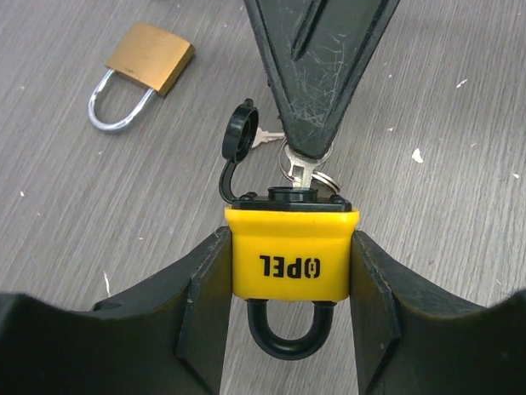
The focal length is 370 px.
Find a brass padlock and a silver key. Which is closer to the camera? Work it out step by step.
Brass padlock: at (151, 54), depth ≈ 30.9 cm
Silver key: at (305, 165), depth ≈ 13.9 cm
Comparison: 13.9 < 30.9
Answer: silver key
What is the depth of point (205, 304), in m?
0.096
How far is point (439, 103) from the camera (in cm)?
26.3
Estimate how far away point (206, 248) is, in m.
0.119
